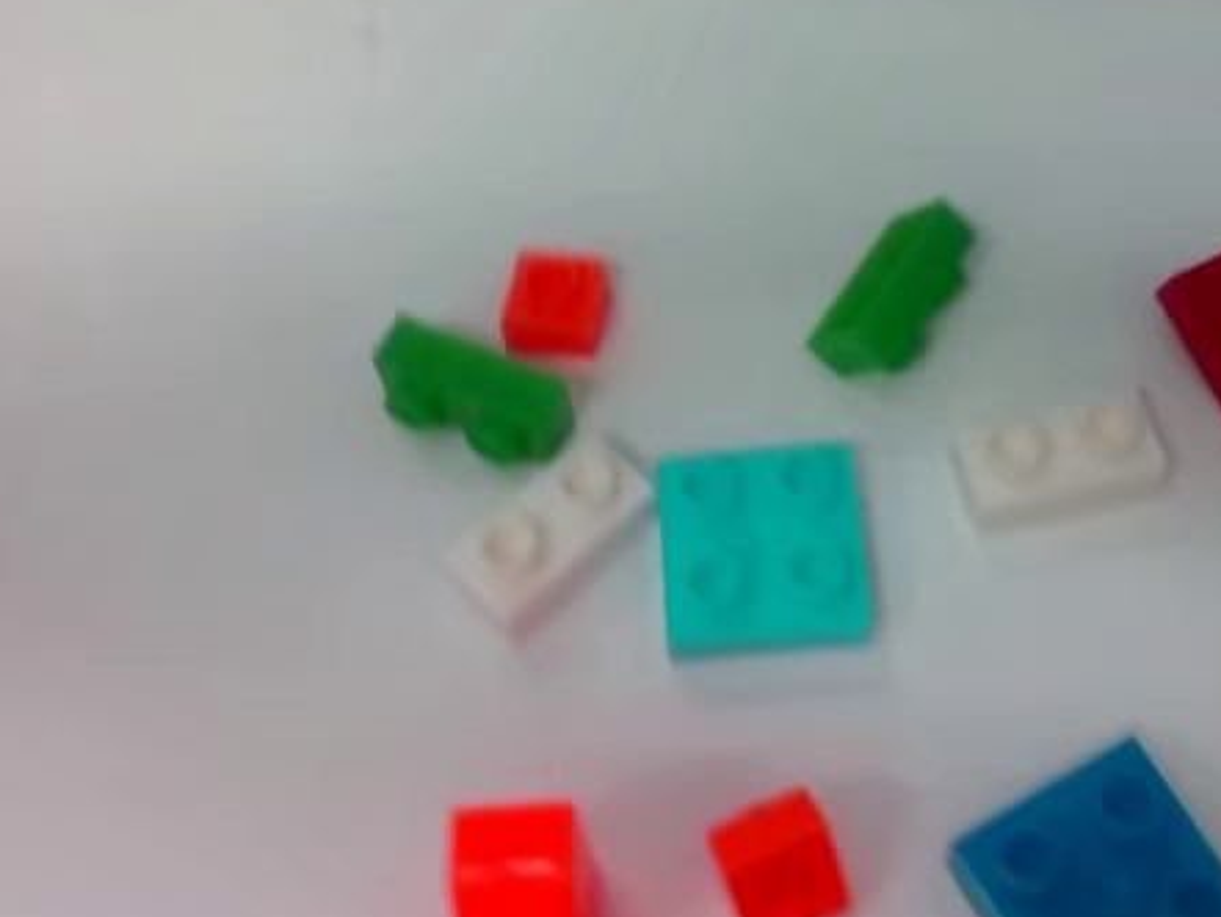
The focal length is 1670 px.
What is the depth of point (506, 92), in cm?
32.3
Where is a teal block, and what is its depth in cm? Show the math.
Location: (763, 523)
Edges: (664, 559), (864, 541)
Apparent size = sqrt((864 - 664)^2 + (559 - 541)^2) = 201 px
Physical size ≈ 3.1 cm
Distance = focal length * physical size / apparent size = 1670 * 3.1 / 201 = 25.8 cm
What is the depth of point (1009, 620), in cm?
26.0
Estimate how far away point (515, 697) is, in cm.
25.5
